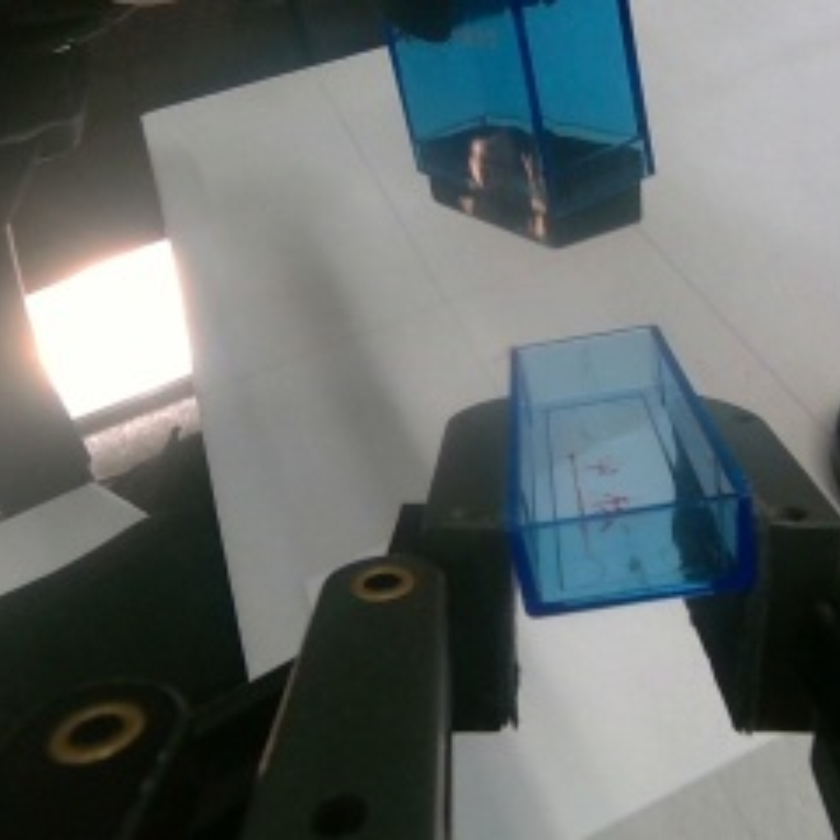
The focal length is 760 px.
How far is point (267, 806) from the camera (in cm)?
4.7
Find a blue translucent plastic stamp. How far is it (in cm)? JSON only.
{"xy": [628, 411], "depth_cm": 10.6}
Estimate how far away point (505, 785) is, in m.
0.20
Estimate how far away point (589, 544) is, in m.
0.08
